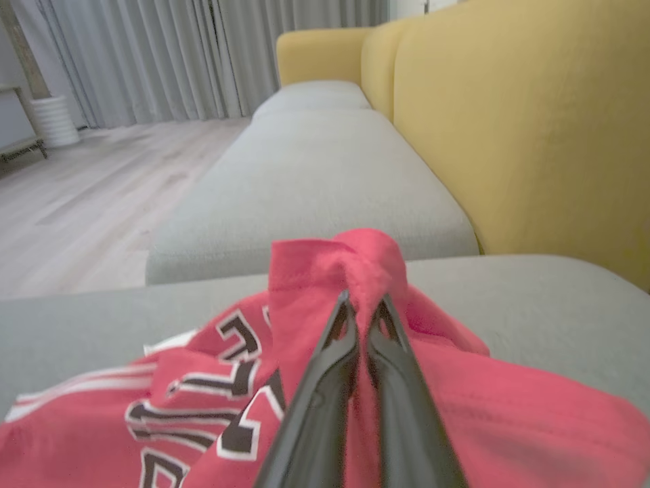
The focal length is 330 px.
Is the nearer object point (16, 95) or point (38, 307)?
point (38, 307)

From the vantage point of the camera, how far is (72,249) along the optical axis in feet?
4.35

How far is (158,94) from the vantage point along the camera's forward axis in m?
3.38

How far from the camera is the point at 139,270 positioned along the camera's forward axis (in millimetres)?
1157

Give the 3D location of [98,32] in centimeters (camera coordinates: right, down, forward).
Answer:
(-194.2, -181.9, 313.7)

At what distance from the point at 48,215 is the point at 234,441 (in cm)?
196.1

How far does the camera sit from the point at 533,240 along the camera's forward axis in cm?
48.8

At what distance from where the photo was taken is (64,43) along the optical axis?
10.374 feet

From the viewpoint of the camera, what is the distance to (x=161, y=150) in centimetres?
249.3

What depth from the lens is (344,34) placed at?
2386 millimetres

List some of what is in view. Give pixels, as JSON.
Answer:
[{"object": "pinched fabric", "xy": [340, 271]}]

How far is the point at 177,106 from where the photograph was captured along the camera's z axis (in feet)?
11.24

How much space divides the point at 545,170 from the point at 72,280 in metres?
1.34

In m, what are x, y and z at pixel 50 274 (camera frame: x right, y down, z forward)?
(-0.915, 0.103, 1.186)

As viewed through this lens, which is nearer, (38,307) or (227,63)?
(38,307)

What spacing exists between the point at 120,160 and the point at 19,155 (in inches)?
41.66

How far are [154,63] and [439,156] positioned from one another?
337.4 cm

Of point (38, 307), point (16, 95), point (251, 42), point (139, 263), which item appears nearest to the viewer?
point (38, 307)
